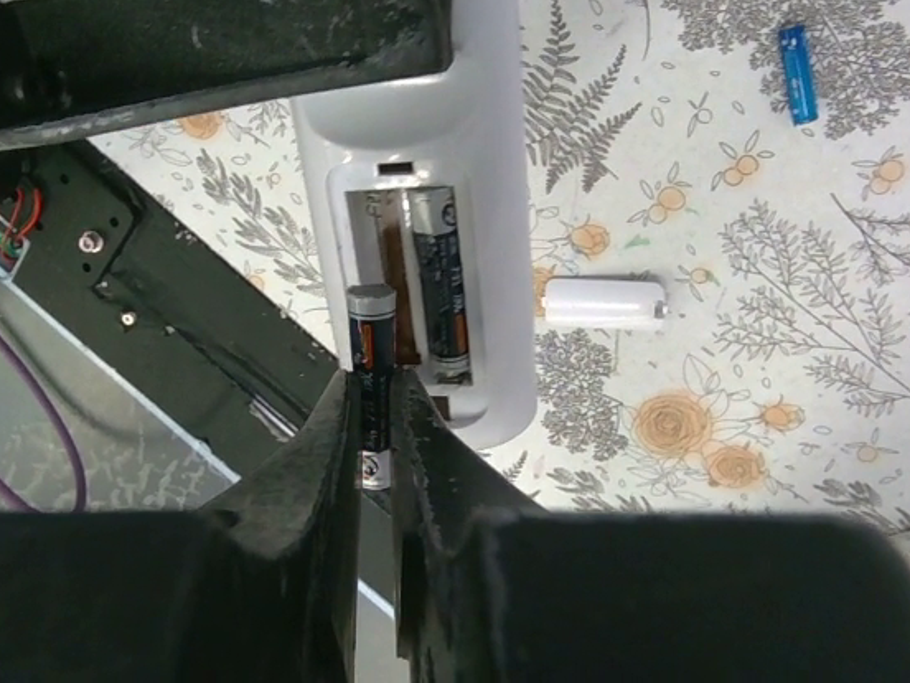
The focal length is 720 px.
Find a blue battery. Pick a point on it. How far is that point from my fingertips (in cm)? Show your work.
Where the fingertips would meet: pixel (377, 383), depth ~ 14.9 cm
Blue battery: pixel (798, 80), depth ~ 31.3 cm
Forward = object depth - fingertip depth = 31.3 - 14.9 = 16.4 cm
Right of the fingertips ~ 18.6 cm
Down from the fingertips ~ -11.4 cm
Total distance = sqrt(forward**2 + right**2 + down**2) = sqrt(16.4**2 + 18.6**2 + (-11.4)**2) = 27.3 cm
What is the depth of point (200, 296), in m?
0.445
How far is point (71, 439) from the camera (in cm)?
50.9
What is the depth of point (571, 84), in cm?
34.8
